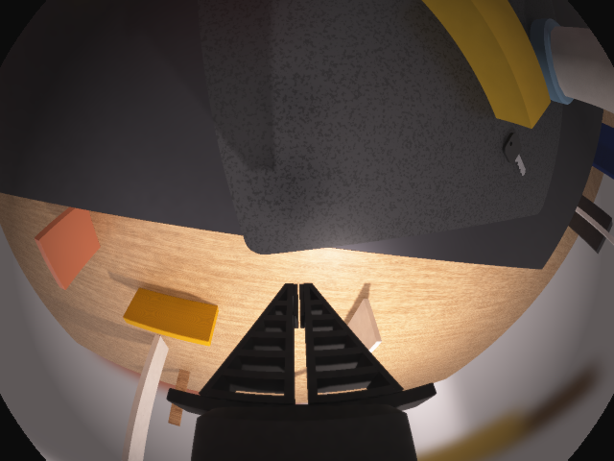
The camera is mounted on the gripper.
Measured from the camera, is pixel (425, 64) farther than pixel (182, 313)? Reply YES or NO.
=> NO
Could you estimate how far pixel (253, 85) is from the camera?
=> 0.10 m
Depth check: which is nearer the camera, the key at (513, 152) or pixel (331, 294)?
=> the key at (513, 152)
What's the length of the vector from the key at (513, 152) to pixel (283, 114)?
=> 0.19 m
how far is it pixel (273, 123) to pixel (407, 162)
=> 0.09 m
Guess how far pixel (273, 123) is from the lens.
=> 0.11 m
